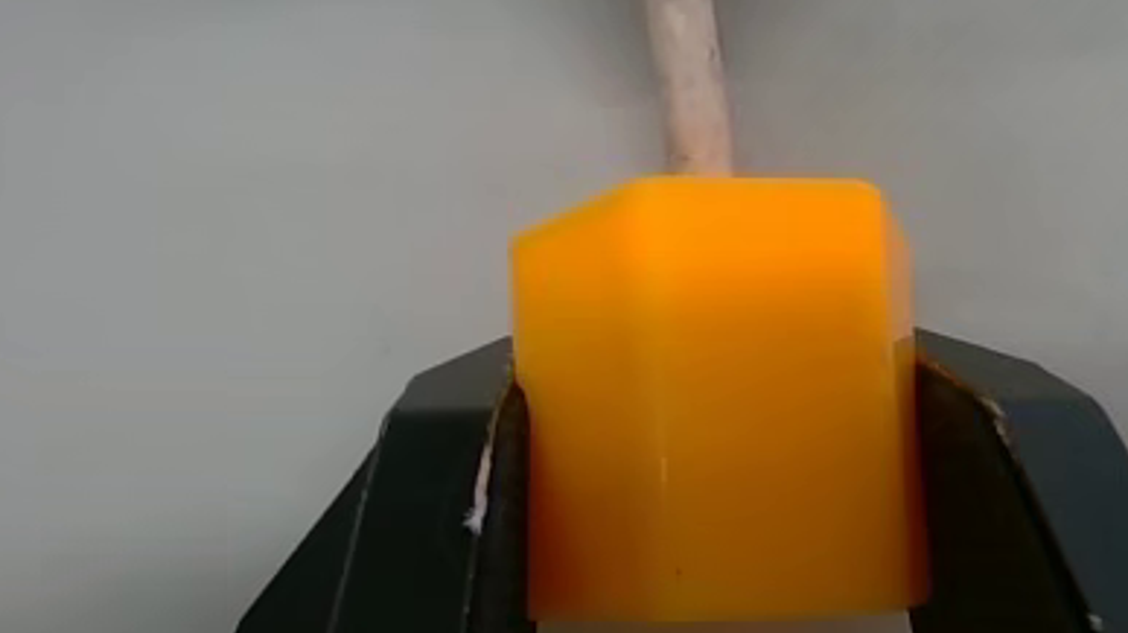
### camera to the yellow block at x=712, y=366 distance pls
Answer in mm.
76 mm

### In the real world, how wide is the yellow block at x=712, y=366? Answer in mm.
27 mm

